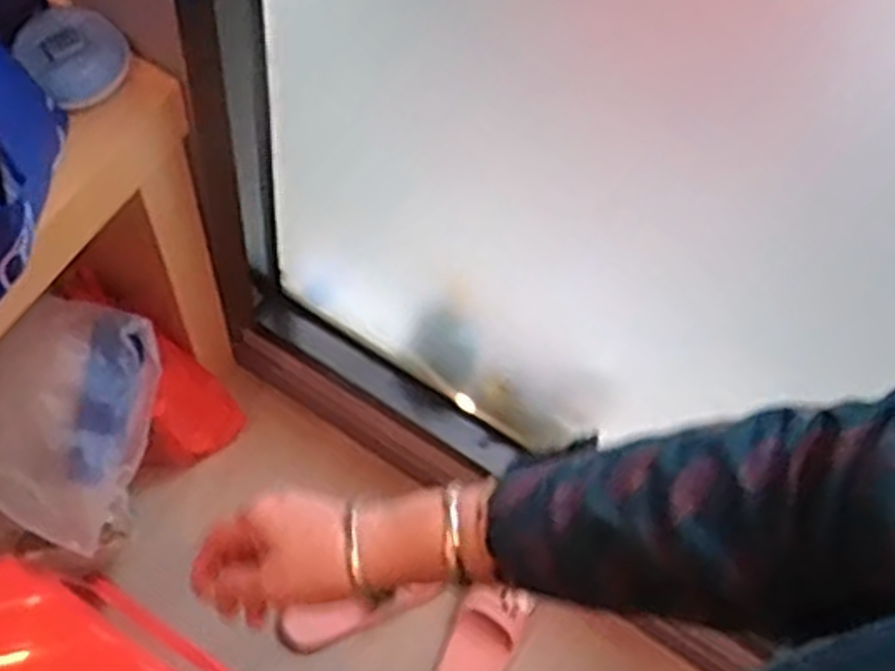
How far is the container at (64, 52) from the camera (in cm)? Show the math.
Edges: (39, 11), (108, 97)
True size ≈ 9.6 cm
Size in the image = √((108 − 39)² + (97 − 11)²) = 110 px
Focal length ≈ 990 px
Distance = focal length × true size ÷ size in the image = 990 × 9.6 ÷ 110 = 86.4 cm
